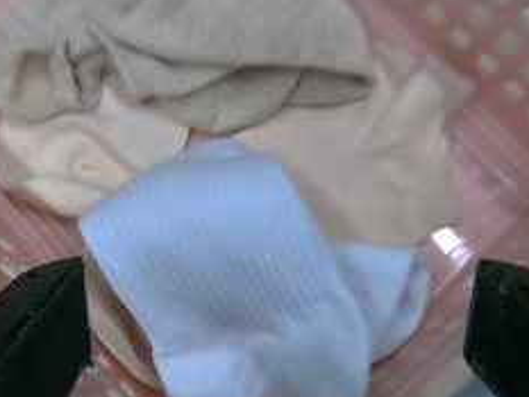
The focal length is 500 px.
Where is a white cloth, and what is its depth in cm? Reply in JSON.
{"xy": [241, 293], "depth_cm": 16.7}
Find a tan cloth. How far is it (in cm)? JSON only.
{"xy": [223, 48], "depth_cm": 19.5}
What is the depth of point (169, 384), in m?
0.177
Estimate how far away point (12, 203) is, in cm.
21.4
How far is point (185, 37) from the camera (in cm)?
19.8
